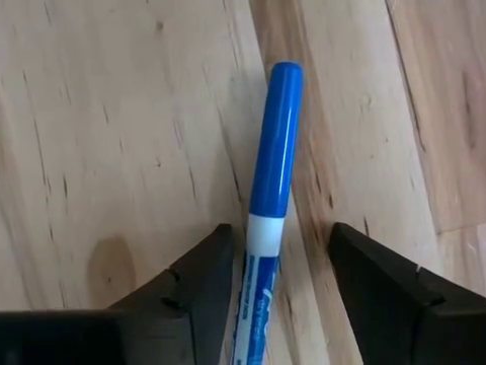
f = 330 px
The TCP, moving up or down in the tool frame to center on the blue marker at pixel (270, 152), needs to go 3.0 cm up.
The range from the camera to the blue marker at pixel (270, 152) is 9.5 cm.
